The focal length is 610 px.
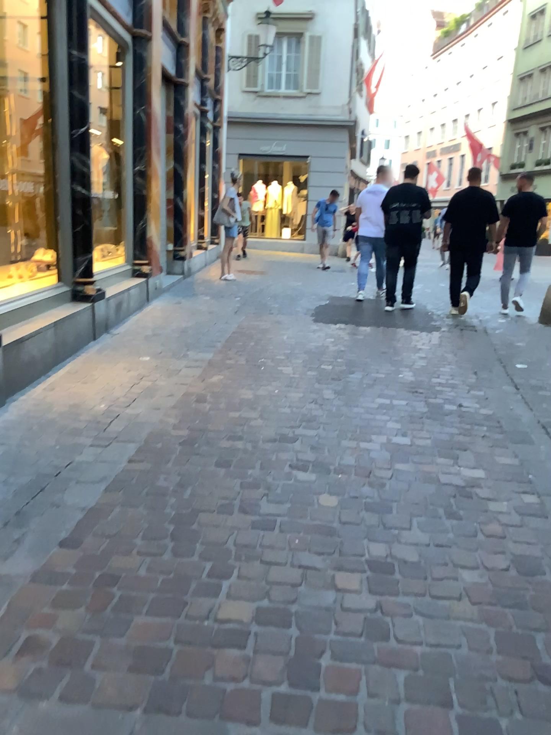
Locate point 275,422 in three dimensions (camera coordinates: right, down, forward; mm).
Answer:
(7, 368, 3588)

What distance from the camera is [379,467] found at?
9.84 ft

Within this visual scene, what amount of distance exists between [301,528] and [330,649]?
2.21 ft

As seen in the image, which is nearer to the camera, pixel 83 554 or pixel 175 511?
pixel 83 554

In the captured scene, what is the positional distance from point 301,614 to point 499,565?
80cm

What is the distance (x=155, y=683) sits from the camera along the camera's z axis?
1.60 metres

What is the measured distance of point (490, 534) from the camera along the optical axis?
243 cm

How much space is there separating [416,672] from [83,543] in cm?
127

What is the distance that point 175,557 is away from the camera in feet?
7.17

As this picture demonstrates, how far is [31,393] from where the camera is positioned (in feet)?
12.9

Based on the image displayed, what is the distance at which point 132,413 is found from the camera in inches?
145

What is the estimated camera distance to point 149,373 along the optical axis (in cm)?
455

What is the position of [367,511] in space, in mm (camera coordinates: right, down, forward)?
(391, 637, 2564)

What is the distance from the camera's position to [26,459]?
2992 millimetres

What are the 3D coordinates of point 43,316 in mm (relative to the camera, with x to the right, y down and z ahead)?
(-1778, -335, 4691)

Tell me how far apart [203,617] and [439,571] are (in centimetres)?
85

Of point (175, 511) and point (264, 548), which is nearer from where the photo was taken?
point (264, 548)

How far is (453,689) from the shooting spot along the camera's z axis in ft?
5.31

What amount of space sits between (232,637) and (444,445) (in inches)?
75.0

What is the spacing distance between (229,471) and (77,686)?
1.39 m
